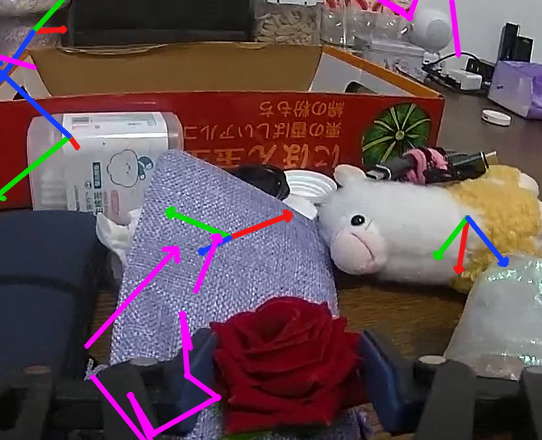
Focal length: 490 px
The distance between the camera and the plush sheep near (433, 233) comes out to 226 mm.
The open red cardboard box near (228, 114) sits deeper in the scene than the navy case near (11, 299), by 131 mm.
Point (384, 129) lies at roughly 345 mm from the camera.
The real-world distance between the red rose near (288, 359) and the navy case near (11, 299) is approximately 109 mm.
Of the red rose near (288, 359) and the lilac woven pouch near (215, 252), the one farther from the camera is the lilac woven pouch.
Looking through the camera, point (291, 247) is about 239 mm away.
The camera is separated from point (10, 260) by 190 mm.
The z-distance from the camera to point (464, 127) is 565 mm.
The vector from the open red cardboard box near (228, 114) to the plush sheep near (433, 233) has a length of 147 mm.
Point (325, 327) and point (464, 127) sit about 488 mm from each other.
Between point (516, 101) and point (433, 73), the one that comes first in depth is point (516, 101).
